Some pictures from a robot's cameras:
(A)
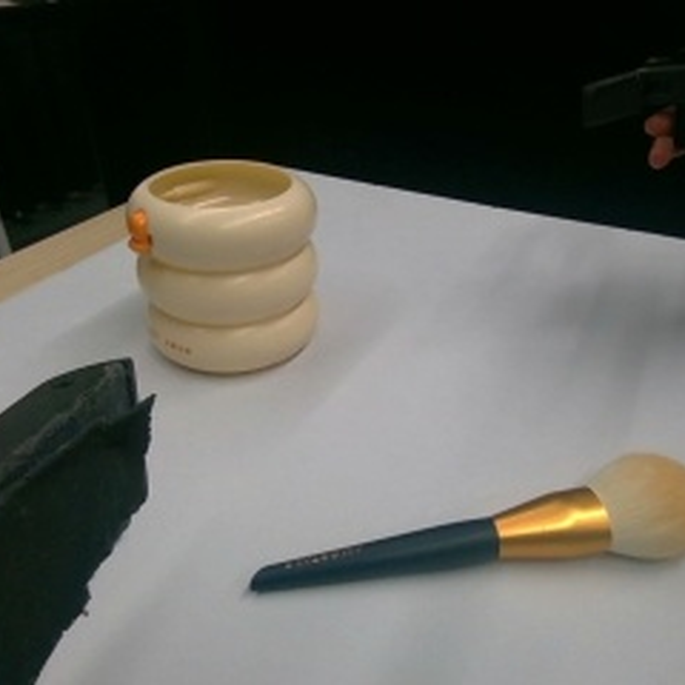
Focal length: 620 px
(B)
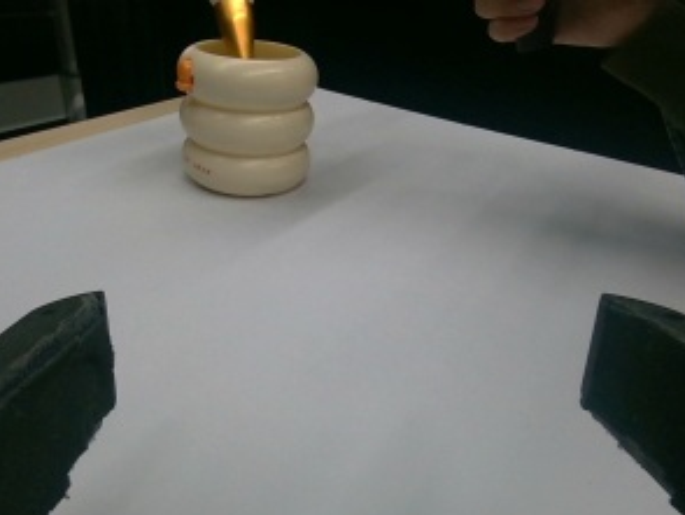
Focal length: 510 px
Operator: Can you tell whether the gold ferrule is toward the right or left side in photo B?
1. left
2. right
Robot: 1
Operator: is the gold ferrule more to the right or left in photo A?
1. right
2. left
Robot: 1
